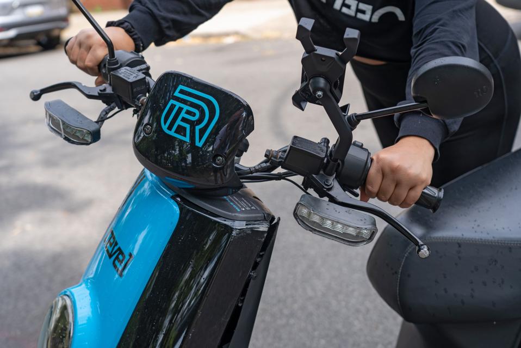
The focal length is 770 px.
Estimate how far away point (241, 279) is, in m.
1.06
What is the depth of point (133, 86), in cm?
118.3
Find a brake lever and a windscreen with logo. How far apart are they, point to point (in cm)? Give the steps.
Brake lever: at (367, 208), depth ≈ 103.5 cm
Windscreen with logo: at (191, 132), depth ≈ 101.8 cm
Offset in the image plane ≈ 25.5 cm
Depth offset = 103.5 − 101.8 = 1.7 cm
Straight-line distance = √(offset in the image plane² + depth offset²) = √(25.5² + 1.7²) = 25.6 cm
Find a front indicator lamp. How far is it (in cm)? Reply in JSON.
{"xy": [334, 220], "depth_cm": 100.0}
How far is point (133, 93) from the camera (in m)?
1.19
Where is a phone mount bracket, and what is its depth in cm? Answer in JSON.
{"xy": [323, 63], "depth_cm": 95.8}
